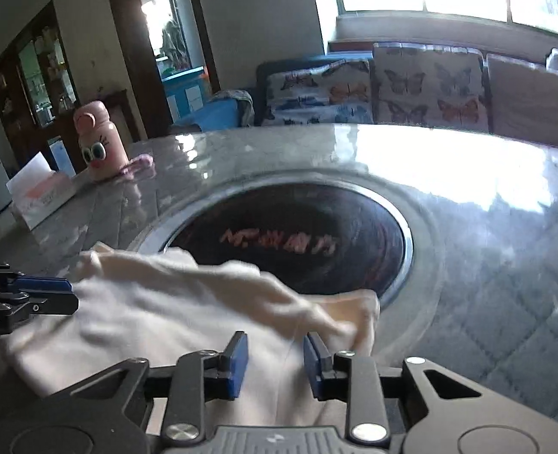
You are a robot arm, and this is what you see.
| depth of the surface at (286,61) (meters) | 1.80 |
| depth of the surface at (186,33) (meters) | 3.69 |
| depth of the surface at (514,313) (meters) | 0.17 |
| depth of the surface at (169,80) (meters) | 3.05 |
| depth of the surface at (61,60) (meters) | 2.67 |
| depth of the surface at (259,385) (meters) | 0.14 |
